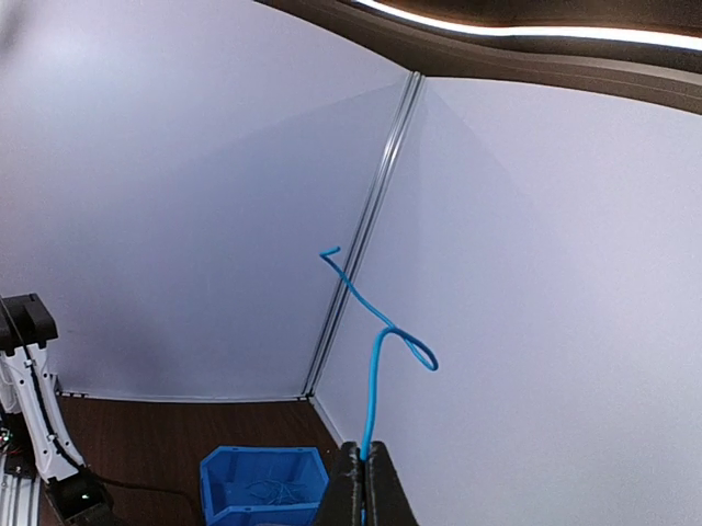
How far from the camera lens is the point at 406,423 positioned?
0.749 metres

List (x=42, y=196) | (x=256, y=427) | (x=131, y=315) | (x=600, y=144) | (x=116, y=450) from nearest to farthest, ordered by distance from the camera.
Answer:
(x=600, y=144)
(x=42, y=196)
(x=116, y=450)
(x=131, y=315)
(x=256, y=427)

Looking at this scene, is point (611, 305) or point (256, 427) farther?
point (256, 427)

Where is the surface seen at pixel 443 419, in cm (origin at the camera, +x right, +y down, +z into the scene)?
(17.0, 30.9, 66.8)

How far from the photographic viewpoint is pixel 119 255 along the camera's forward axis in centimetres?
67.7

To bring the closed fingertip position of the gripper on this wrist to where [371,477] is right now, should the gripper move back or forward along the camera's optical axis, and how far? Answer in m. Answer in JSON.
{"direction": "back", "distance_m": 0.020}

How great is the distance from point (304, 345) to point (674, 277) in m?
0.891

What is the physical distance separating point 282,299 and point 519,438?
0.636 meters

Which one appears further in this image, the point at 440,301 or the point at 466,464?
the point at 440,301

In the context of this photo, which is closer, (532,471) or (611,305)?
(611,305)

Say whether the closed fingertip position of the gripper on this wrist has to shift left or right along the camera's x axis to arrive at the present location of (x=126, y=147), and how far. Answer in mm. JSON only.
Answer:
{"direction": "left", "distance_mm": 447}

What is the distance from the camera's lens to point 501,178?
2.082ft

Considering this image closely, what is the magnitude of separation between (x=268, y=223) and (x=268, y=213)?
0.076 feet

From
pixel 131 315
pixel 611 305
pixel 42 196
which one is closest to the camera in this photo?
pixel 611 305

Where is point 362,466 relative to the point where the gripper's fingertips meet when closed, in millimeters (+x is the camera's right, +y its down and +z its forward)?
(0, -3, -9)

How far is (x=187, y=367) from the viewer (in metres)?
0.858

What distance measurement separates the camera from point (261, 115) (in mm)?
717

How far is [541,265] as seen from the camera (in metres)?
0.551

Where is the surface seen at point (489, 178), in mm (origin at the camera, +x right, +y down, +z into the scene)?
(250, -155, 658)

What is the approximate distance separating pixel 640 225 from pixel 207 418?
0.964 m

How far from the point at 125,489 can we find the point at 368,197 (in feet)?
2.829

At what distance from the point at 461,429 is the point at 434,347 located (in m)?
0.171

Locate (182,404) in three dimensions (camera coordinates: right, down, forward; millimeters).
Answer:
(-434, 361, 814)

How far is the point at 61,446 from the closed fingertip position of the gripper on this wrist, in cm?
46.7

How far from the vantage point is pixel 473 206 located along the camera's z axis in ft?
2.252

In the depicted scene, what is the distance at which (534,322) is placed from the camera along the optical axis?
0.547m

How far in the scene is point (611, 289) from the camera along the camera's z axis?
0.445 meters
